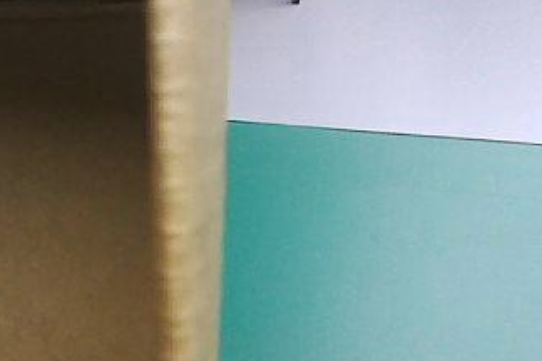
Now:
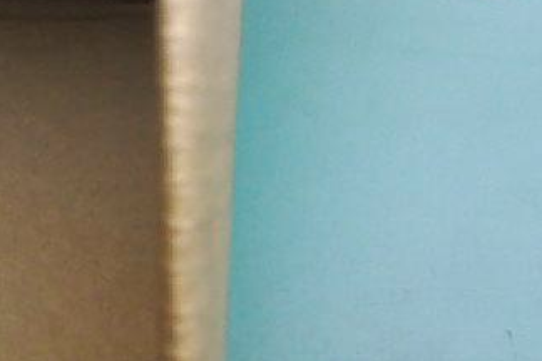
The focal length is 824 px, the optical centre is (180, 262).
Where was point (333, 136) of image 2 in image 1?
[392, 255]
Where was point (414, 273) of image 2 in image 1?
[461, 359]
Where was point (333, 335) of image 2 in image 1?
out of view
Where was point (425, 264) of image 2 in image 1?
[470, 353]
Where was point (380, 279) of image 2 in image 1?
out of view
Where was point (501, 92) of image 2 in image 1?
[526, 223]
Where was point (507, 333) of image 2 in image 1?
out of view
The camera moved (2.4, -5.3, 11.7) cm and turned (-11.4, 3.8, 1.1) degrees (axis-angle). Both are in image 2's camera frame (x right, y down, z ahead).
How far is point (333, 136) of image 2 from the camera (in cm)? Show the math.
Same point in image 1: (392, 255)
Lens distortion: small
Corrected for the turn = (392, 255) rotated by (11.4, -3.8, -1.1) degrees = (337, 86)
Shift in y = 86 − 136 = -50 px
Pixels from centre = 86 − 262 = -176 px
Depth = (focal length × move down − pixels from centre × move ahead) ÷ shift = (824 × (-5.3) − (-176) × 11.7) ÷ (-50) = (-4367.2 − (-2059.2)) ÷ (-50) = -2308 ÷ (-50) = 46.2 cm
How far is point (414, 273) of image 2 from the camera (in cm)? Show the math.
Same point in image 1: (461, 359)
Lens distortion: small
Corrected for the turn = (461, 359) rotated by (11.4, -3.8, -1.1) degrees = (401, 189)
Shift in y = 189 − 273 = -84 px
Pixels from centre = 189 − 262 = -73 px
Depth = (focal length × move down − pixels from centre × move ahead) ÷ shift = (824 × (-5.3) − (-73) × 11.7) ÷ (-84) = (-4367.2 − (-854.1)) ÷ (-84) = -3513.1 ÷ (-84) = 41.8 cm
